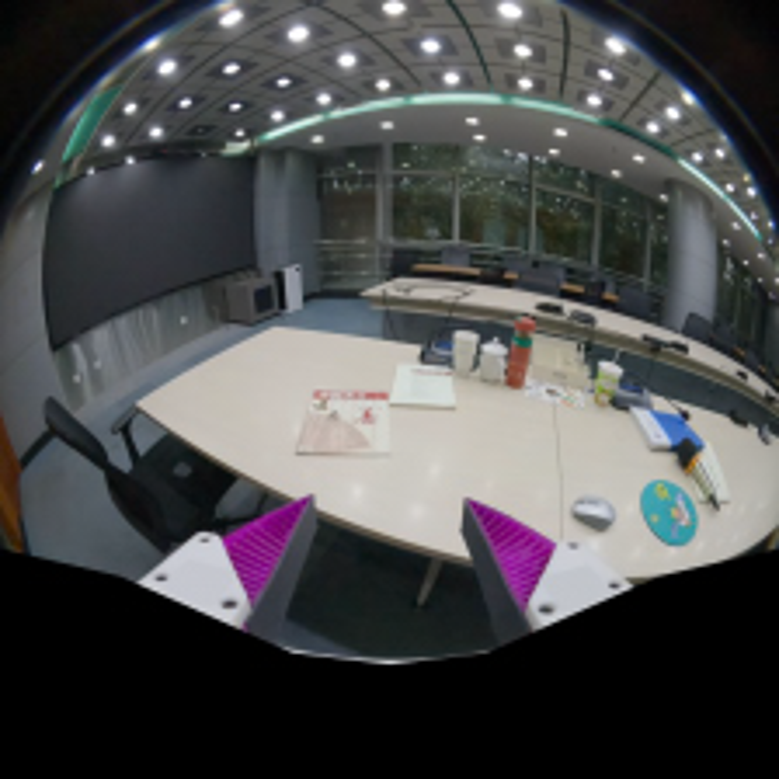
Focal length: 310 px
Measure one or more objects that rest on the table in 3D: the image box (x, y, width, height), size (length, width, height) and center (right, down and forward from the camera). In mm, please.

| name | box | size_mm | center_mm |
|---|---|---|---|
| white computer mouse | [570, 497, 46, 32] | [100, 57, 30] | [387, 237, 450] |

